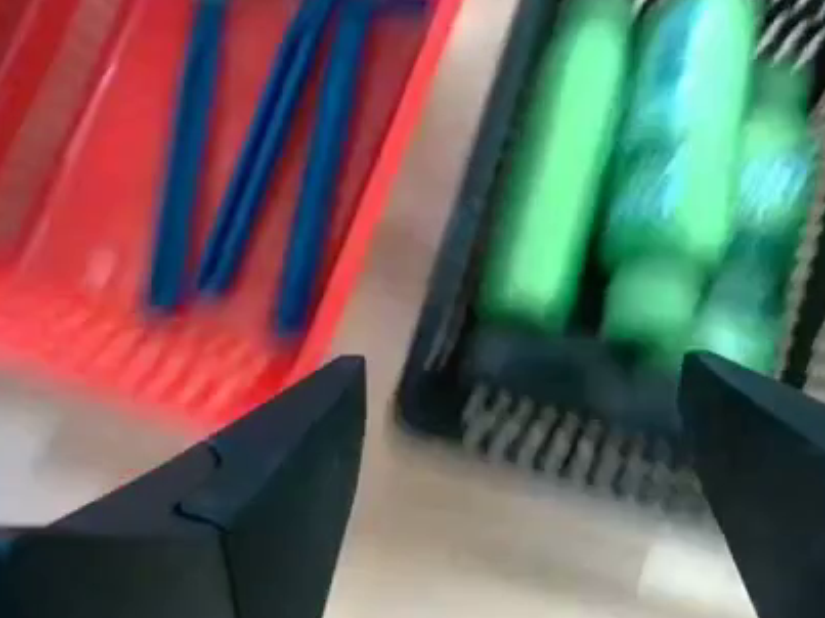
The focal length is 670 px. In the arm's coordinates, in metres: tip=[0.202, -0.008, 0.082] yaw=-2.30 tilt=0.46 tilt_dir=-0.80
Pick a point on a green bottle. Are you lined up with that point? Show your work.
Green bottle: pixel (557, 158)
Going straight down, the gripper lands at: (500, 369)
Gap right in the picture ≈ 0.012 m
Gap up in the picture ≈ 0.057 m
Picture right, in the arm's axes = (cos(yaw), sin(yaw)) = (cos(-2.30), sin(-2.30)) = (-0.666, -0.746)
Picture up, in the arm's axes = (-sin(yaw), cos(yaw)) = (0.746, -0.666)
Move = gap right × picture right + gap up × picture up = 0.012 × (-0.666, -0.746) + 0.057 × (0.746, -0.666) = (0.035, -0.047) m
New position = tip + move = (0.202, -0.008) + (0.035, -0.047) = (0.237, -0.055) m
Distance to move = √(0.035² + (-0.047)²) = 0.059 m
Lined up (within 0.02 m)? 0.059 ≥ 0.02, so no
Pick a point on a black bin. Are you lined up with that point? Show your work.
Black bin: pixel (553, 410)
Going straight down, the gripper lands at: (500, 369)
Gap right in the picture ≈ 0.016 m
Gap up in the picture ≈ -0.012 m
Picture right, in the arm's axes = (cos(yaw), sin(yaw)) = (cos(-2.30), sin(-2.30)) = (-0.666, -0.746)
Picture up, in the arm's axes = (-sin(yaw), cos(yaw)) = (0.746, -0.666)
Move = gap right × picture right + gap up × picture up = 0.016 × (-0.666, -0.746) + (-0.012) × (0.746, -0.666) = (-0.020, -0.004) m
New position = tip + move = (0.202, -0.008) + (-0.020, -0.004) = (0.182, -0.012) m
Distance to move = √((-0.020)² + (-0.004)²) = 0.02040 m
Lined up (within 0.02 m)? 0.02040 ≥ 0.02, so no
